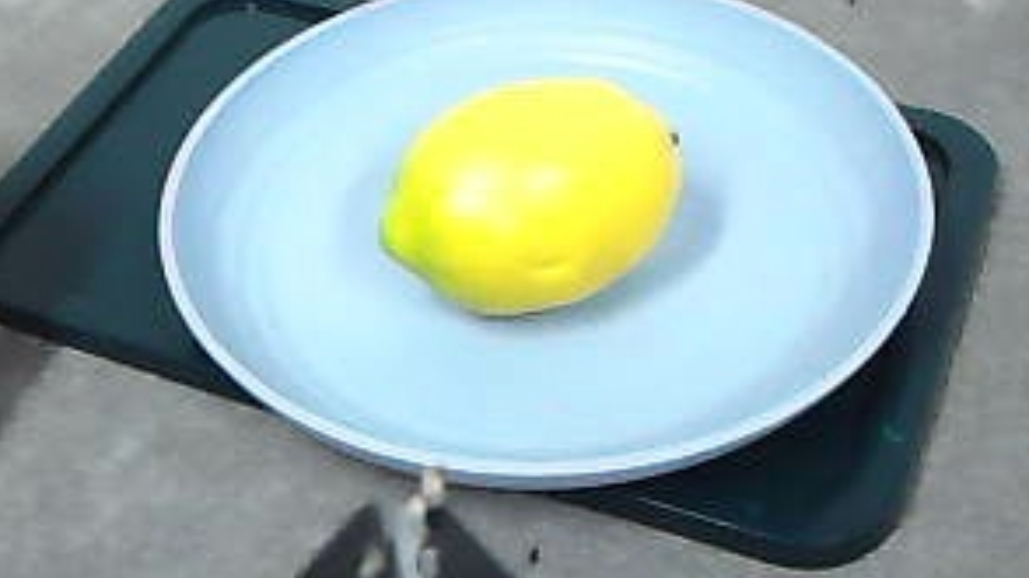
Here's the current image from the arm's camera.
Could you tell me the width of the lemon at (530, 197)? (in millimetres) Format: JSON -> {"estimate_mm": 71}
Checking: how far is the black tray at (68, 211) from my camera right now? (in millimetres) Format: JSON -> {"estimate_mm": 460}
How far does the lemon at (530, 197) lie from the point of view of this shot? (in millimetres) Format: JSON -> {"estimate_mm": 371}
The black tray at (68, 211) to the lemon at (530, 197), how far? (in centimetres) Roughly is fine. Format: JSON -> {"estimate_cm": 16}
